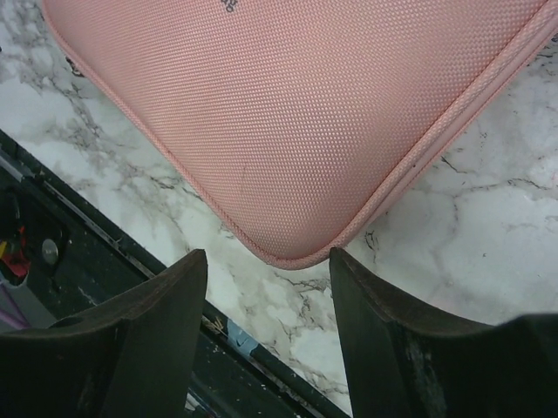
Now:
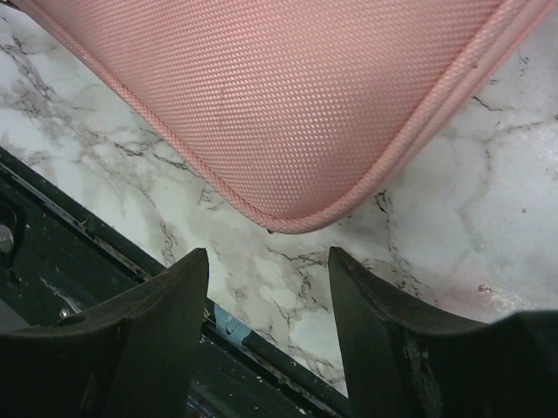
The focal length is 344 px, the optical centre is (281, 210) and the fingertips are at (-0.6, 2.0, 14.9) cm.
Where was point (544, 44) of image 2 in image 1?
[498, 124]
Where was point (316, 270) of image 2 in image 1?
[315, 294]
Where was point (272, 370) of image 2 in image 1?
[275, 380]
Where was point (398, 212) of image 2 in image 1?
[383, 250]
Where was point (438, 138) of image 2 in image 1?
[416, 192]
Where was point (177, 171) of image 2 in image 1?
[202, 203]
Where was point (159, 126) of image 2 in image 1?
[188, 178]
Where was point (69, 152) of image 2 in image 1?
[111, 181]
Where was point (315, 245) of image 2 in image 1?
[314, 273]
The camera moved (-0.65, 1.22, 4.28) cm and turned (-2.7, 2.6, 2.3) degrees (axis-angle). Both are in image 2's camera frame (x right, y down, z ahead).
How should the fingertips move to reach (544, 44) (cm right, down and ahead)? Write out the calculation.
Match in image 1: (498, 124)
Lens distortion: small
Corrected for the turn = (498, 124) rotated by (2.7, -2.6, -2.3) degrees = (476, 101)
Shift in x = 476 - 544 = -68 px
Pixels from centre = 476 - 281 = 195 px
Depth = (focal length * move right - pixels from centre * move ahead) / shift = (344 * (-0.65) - 195 * 4.28) / (-68) = (-223.6 - 834.6) / (-68) = -1058.2 / (-68) = 15.6 cm
Right of the camera ~ 12.1 cm
Down from the camera ~ -7.7 cm
From the fingertips = (right, down, depth) - fingertips = (12.1, -7.7, 15.6) - (-0.6, 2.0, 14.9) = (12.7, -9.7, 0.7) cm
Between the fingers? no
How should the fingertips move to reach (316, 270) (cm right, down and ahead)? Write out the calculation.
Match in image 1: (315, 294)
Lens distortion: small
Corrected for the turn = (315, 294) rotated by (2.7, -2.6, -2.3) degrees = (302, 276)
Shift in x = 302 - 316 = -14 px
Pixels from centre = 302 - 281 = 21 px
Depth = (focal length * move right - pixels from centre * move ahead) / shift = (344 * (-0.65) - 21 * 4.28) / (-14) = (-223.6 - 89.88) / (-14) = -313.48 / (-14) = 22.4 cm
Right of the camera = (x - centre x) * depth / focal length = (316 - 281) * 22.4 / 344 = 2.3 cm
Down from the camera = (y - centre y) * depth / focal length = (270 - 210) * 22.4 / 344 = 3.9 cm
From the fingertips = (right, down, depth) - fingertips = (2.3, 3.9, 22.4) - (-0.6, 2.0, 14.9) = (2.9, 1.9, 7.5) cm
Between the fingers? no
